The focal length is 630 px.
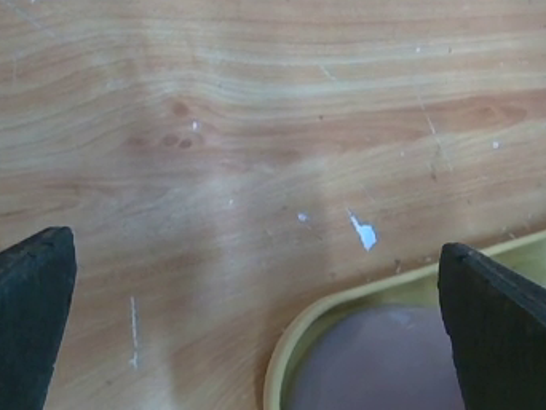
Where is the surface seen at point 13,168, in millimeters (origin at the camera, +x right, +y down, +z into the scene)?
(-76, -11, 179)

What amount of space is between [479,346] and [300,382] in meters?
0.10

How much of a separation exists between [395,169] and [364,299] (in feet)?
0.18

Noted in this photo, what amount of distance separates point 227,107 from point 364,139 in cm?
5.8

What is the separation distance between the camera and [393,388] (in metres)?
0.17

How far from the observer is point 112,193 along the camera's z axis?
0.19 meters

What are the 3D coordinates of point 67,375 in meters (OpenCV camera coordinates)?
(-0.061, 0.050, 0.185)

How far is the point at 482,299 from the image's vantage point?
12.2 cm

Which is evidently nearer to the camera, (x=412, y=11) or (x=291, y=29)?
(x=291, y=29)

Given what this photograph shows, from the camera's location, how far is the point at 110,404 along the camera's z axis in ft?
0.62

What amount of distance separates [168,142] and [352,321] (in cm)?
8.7

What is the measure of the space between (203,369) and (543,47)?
0.708 feet

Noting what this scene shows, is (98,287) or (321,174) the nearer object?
(98,287)

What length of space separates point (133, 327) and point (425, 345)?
0.09m

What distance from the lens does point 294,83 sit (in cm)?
22.6

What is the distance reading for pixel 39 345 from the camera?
12.7 centimetres

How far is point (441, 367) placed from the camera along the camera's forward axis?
0.17 meters

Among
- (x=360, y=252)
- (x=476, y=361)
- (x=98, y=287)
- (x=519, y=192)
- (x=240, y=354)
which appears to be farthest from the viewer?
(x=519, y=192)

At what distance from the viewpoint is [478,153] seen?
0.881ft

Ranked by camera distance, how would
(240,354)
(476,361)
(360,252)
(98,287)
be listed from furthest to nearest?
1. (360,252)
2. (240,354)
3. (98,287)
4. (476,361)

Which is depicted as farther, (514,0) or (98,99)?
(514,0)

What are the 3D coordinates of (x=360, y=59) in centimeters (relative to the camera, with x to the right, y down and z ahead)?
(3.4, -5.6, 24.0)

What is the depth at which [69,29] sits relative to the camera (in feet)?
0.62
